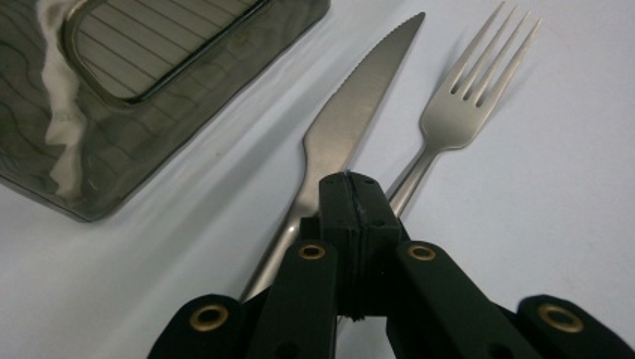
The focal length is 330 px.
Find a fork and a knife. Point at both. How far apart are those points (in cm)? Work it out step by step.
Fork: at (462, 103), depth ≈ 14.2 cm
Knife: at (336, 130), depth ≈ 13.4 cm
Offset across the image ≈ 5.7 cm
Depth offset = 14.2 - 13.4 = 0.8 cm
Total distance = √(offset across the image² + depth offset²) = √(5.7² + 0.8²) = 5.8 cm
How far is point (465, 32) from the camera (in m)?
0.162
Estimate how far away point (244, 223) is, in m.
0.120
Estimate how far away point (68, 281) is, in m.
0.111
